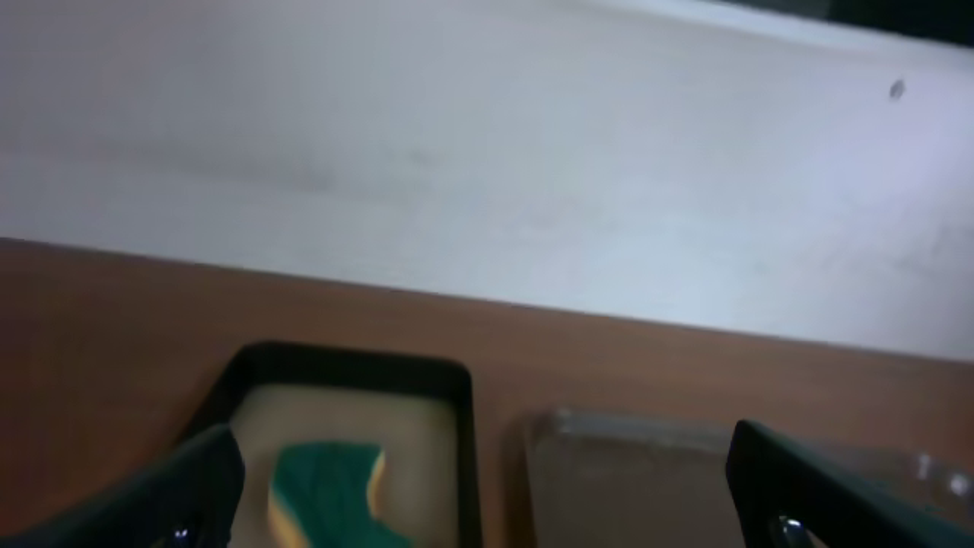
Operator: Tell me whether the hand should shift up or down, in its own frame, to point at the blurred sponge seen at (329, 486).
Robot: The gripper should go down.
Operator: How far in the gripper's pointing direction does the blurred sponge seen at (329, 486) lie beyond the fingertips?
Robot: I'd say 13.6 centimetres.
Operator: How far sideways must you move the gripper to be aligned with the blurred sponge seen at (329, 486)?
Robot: Something like 9.4 centimetres to the left.
